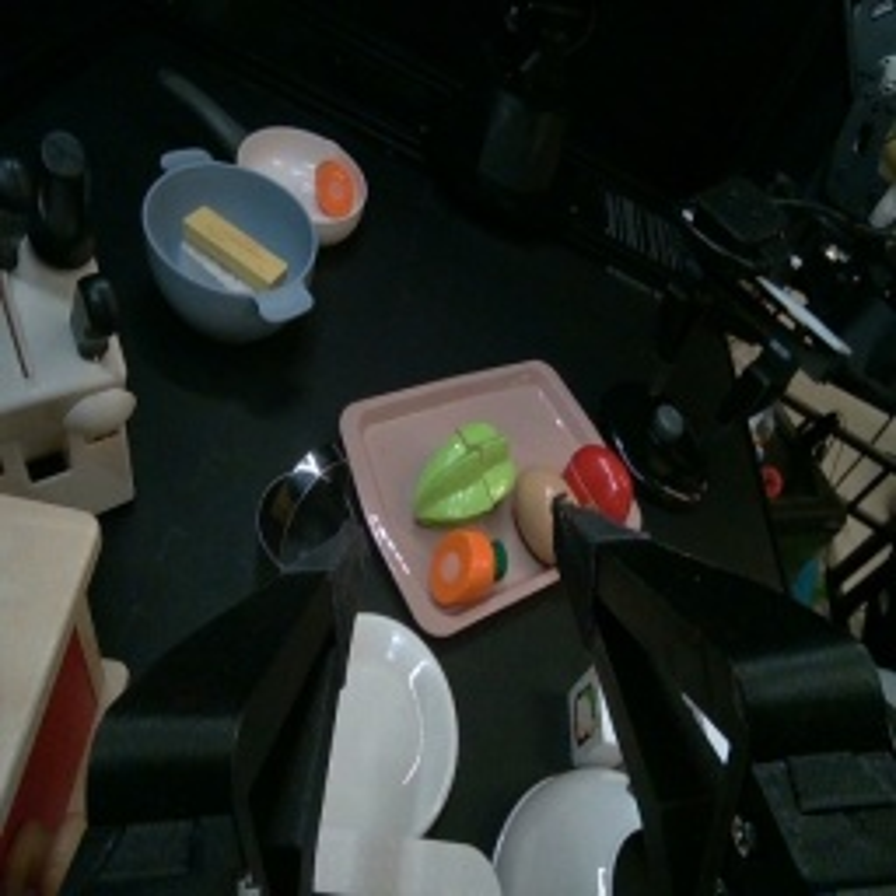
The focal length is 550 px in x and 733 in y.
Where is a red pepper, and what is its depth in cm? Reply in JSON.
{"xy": [603, 481], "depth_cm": 44.9}
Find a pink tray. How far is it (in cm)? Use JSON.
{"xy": [379, 442], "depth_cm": 45.5}
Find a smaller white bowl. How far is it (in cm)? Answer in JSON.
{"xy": [309, 183], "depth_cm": 59.6}
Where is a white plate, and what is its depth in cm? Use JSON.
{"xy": [393, 715], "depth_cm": 33.5}
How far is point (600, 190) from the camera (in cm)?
79.0
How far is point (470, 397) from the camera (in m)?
0.517
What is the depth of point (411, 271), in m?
0.590
